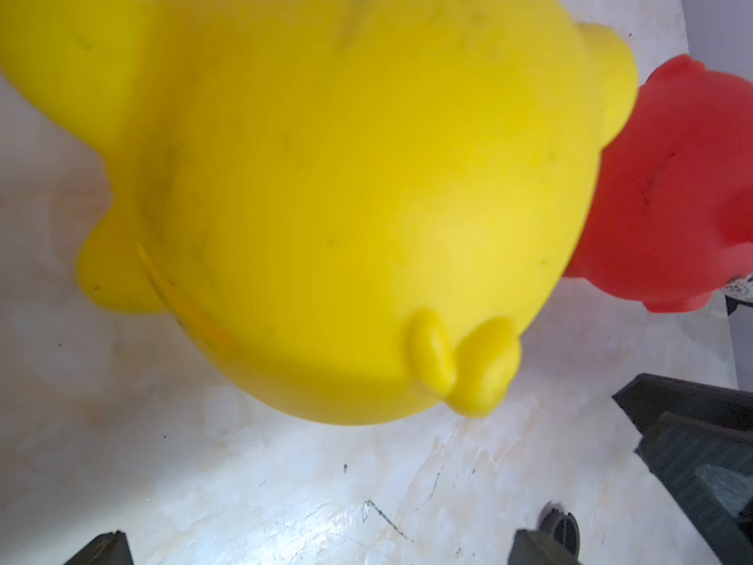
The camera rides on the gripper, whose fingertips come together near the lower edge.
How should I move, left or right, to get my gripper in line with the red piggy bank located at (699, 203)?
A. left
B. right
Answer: B
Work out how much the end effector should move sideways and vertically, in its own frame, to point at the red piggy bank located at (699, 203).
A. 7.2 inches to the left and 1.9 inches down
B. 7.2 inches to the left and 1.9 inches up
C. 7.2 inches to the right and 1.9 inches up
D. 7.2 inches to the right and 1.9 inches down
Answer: C
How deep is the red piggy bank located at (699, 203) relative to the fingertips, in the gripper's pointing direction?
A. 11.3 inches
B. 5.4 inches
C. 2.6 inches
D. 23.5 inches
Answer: B
